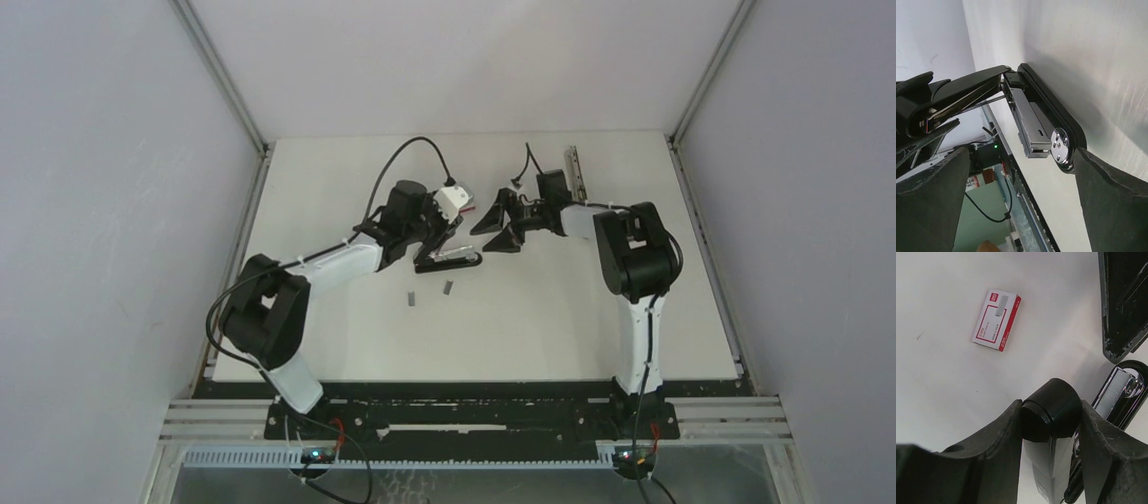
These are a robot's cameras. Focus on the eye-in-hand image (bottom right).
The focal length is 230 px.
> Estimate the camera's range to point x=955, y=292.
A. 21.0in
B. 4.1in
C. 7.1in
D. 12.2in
D. 12.2in
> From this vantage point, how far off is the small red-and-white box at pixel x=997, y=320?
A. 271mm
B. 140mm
A. 271mm
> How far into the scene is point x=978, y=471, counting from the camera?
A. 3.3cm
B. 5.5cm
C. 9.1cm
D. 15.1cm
B. 5.5cm
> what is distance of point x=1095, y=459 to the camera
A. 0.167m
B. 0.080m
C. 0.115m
B. 0.080m
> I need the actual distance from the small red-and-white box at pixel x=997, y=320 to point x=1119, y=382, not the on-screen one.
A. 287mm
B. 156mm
B. 156mm
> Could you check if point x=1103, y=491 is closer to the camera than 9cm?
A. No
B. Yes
B. Yes
